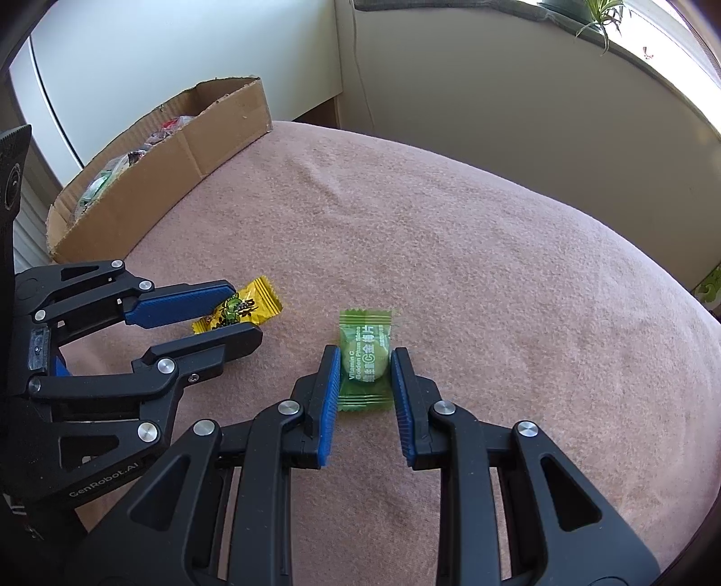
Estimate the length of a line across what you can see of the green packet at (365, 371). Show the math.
Actual size ≈ 4.5 cm
Edge pixels: (365, 310), (365, 409)
Apparent size = 409 − 310 = 99 px
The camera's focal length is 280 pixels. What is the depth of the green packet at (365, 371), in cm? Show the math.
Distance = focal length × actual size / apparent size = 280 × 4.5 / 99 = 12.7 cm
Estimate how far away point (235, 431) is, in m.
0.07
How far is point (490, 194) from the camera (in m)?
0.18
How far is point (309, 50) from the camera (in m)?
0.44
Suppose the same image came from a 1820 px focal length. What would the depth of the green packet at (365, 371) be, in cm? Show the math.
Distance = focal length × actual size / apparent size = 1820 × 4.5 / 99 = 82.7 cm
